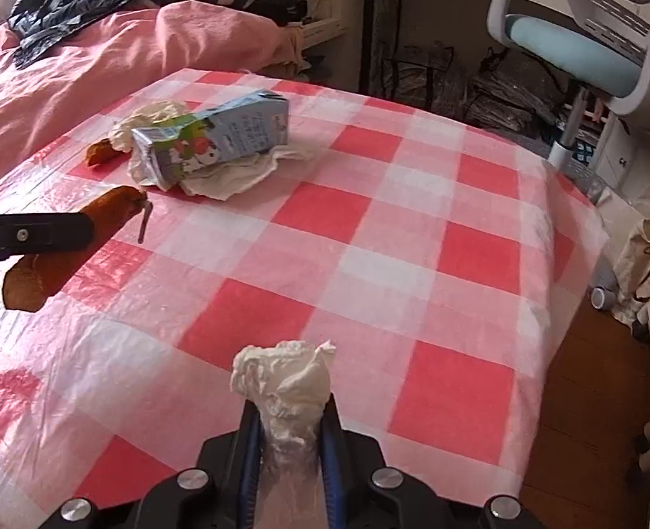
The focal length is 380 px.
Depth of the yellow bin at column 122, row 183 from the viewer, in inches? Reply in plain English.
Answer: I don't see the yellow bin anywhere in the frame.
Find the carton. Give the pixel, then the depth in inches.
Answer: column 216, row 137, 10.7 in
Guess how far the spot at column 442, row 264 is from the lens. [inches] Reply in plain English.
Answer: The distance from the camera to the spot at column 442, row 264 is 9.1 in.
